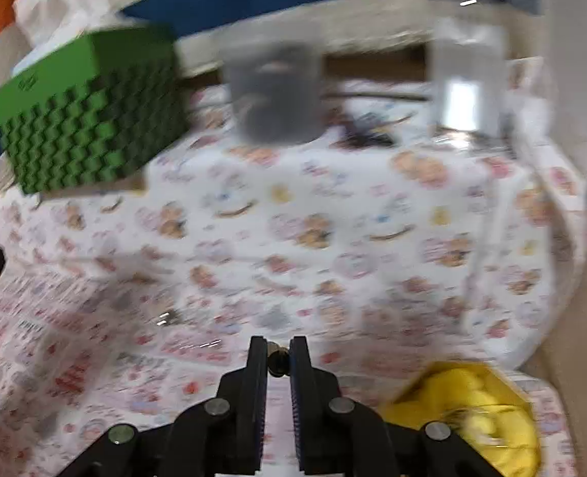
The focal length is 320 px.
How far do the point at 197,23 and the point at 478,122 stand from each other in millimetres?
283

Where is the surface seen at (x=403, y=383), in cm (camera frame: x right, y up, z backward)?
(8.7, -11.0, -21.3)

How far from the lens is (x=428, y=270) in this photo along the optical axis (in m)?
0.263

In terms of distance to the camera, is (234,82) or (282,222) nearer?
(234,82)

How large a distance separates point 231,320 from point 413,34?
312 millimetres

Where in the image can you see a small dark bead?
(277, 362)

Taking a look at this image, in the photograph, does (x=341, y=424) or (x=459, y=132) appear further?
(x=459, y=132)

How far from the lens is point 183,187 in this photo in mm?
257

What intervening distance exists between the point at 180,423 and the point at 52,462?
0.220 metres

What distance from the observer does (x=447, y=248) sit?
0.821ft

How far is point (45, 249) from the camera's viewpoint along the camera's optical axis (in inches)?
12.70

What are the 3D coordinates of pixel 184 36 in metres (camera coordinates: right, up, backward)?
(-0.111, 0.216, -0.266)

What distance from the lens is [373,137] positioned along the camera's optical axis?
0.772 feet

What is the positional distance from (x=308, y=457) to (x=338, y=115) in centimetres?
30.0

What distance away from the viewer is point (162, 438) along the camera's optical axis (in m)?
0.062

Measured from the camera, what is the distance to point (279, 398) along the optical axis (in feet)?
0.681

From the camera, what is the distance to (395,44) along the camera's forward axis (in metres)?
0.228

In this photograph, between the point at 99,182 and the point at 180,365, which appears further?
the point at 99,182
